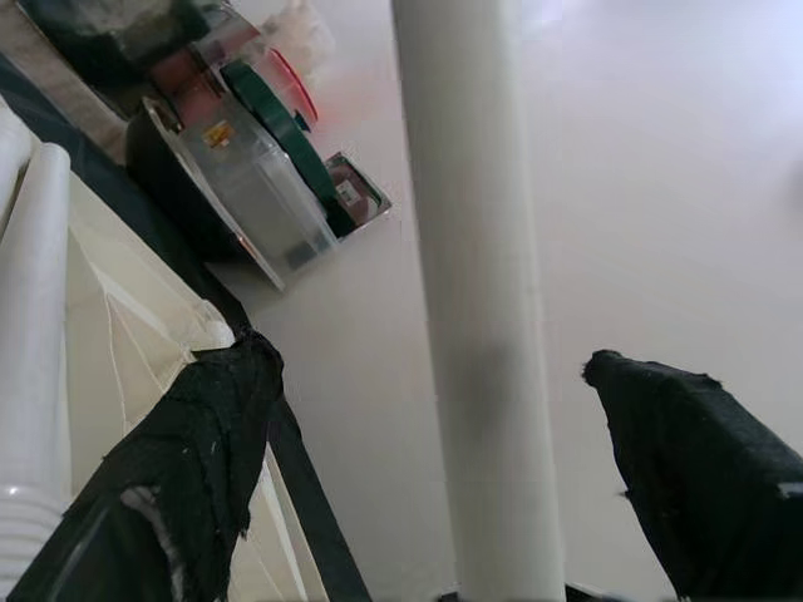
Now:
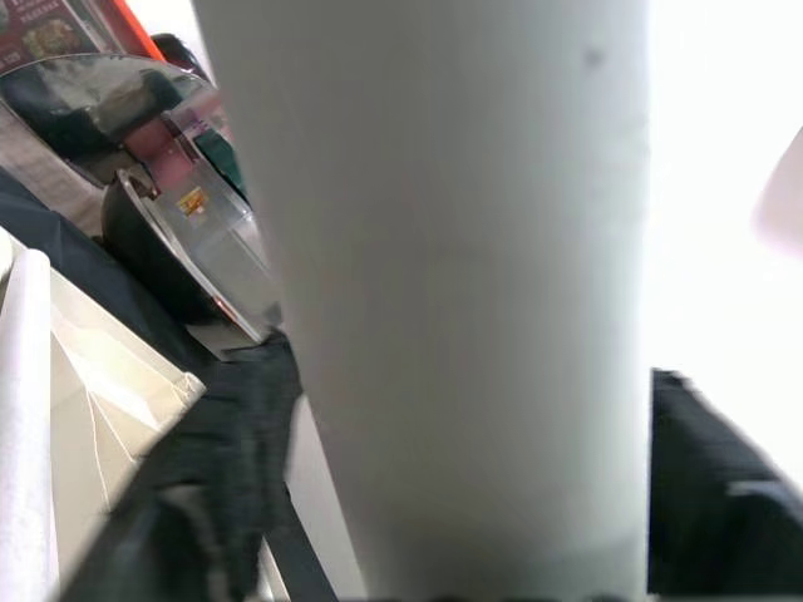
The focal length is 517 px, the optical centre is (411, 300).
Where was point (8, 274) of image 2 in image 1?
[27, 163]
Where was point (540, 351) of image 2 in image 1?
out of view
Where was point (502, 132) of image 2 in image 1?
out of view
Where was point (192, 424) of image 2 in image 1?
on the gripper
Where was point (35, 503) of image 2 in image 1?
[48, 362]
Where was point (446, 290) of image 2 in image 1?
out of view
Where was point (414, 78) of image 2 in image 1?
out of view
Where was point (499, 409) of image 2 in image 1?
out of view
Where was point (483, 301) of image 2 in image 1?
out of view
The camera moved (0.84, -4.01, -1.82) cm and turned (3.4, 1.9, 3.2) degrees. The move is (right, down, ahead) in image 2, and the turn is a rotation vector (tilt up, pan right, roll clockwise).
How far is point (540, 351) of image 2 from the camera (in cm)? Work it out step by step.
Match in image 1: out of view, so can't triangulate
Estimated depth ≈ 5.7 cm
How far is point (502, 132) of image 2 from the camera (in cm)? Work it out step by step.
Match in image 1: out of view, so can't triangulate
Estimated depth ≈ 4.8 cm
